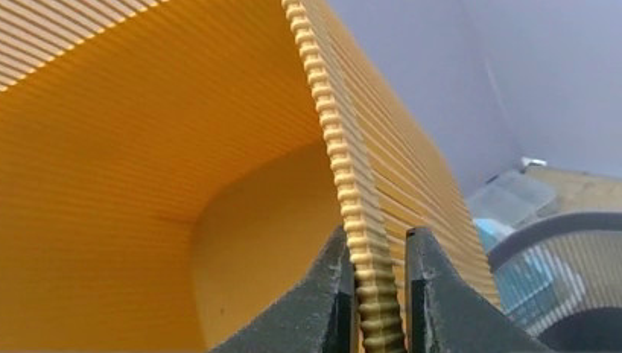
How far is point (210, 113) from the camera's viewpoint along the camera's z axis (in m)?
0.321

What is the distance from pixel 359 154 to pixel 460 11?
3.598 feet

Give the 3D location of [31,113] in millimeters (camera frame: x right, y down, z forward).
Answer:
(-123, -28, 308)

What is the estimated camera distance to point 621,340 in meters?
0.604

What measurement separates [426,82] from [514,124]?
224 millimetres

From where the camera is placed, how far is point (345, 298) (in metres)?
0.102

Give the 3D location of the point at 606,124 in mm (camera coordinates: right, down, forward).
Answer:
(487, -87, 1040)

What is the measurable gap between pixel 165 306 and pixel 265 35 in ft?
0.463

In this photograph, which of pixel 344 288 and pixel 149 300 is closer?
pixel 344 288

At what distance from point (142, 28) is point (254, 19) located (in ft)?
0.163

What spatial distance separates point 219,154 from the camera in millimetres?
335

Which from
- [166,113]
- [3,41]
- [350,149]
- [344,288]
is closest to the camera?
[344,288]

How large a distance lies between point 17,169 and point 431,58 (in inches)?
36.22

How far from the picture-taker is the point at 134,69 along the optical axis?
0.306 meters

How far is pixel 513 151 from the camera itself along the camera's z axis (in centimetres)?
126.8

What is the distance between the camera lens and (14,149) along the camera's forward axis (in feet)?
1.016

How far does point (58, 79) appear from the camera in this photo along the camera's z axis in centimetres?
30.5

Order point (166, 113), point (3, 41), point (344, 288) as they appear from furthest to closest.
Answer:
point (166, 113) > point (3, 41) > point (344, 288)

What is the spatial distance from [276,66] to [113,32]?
71 millimetres

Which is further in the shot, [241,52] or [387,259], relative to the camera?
[241,52]

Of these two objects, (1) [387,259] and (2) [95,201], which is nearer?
(1) [387,259]

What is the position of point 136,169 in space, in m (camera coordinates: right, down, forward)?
(-0.083, -0.003, 0.330)

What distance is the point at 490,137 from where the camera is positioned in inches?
48.52
